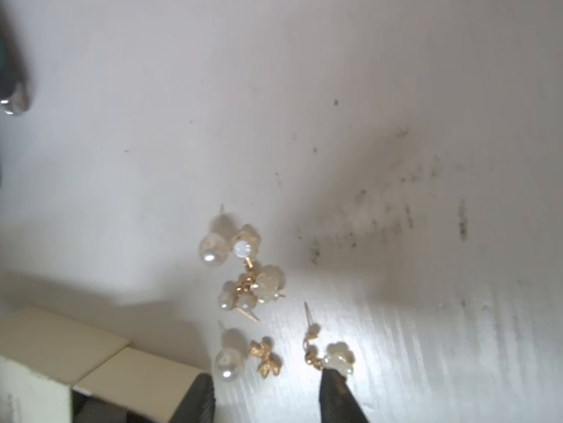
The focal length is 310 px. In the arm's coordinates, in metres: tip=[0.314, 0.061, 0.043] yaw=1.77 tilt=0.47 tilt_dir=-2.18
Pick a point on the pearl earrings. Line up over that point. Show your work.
Pearl earrings: at (255, 284)
Spot straight below the gripper: (286, 339)
Gap right in the image: about -0.013 m
Gap up in the image: about 0.022 m
Image right, in the arm's axes = (cos(yaw), sin(yaw)) = (cos(1.77), sin(1.77)) = (-0.198, 0.980)
Image up, in the arm's axes = (-sin(yaw), cos(yaw)) = (-0.980, -0.198)
Move = gap right * image right + gap up * image up = -0.013 * (-0.198, 0.980) + 0.022 * (-0.980, -0.198) = (-0.019, -0.017) m
Goal = tip + move = (0.314, 0.061) + (-0.019, -0.017) = (0.295, 0.044) m
Length of the move = sqrt((-0.019)^2 + (-0.017)^2) = 0.025 m
Already lined up (within 0.02 m)? 0.025 >= 0.02, so no
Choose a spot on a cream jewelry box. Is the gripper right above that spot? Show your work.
Cream jewelry box: at (43, 342)
Spot straight below the gripper: (286, 339)
Gap right in the image: about -0.121 m
Gap up in the image: about -0.015 m
Image right, in the arm's axes = (cos(yaw), sin(yaw)) = (cos(1.77), sin(1.77)) = (-0.198, 0.980)
Image up, in the arm's axes = (-sin(yaw), cos(yaw)) = (-0.980, -0.198)
Move = gap right * image right + gap up * image up = -0.121 * (-0.198, 0.980) + (-0.015) * (-0.980, -0.198) = (0.039, -0.116) m
Goal = tip + move = (0.314, 0.061) + (0.039, -0.116) = (0.353, -0.055) m
Length of the move = sqrt(0.039^2 + (-0.116)^2) = 0.122 m
Lined up (within 0.02 m)? 0.122 >= 0.02, so no
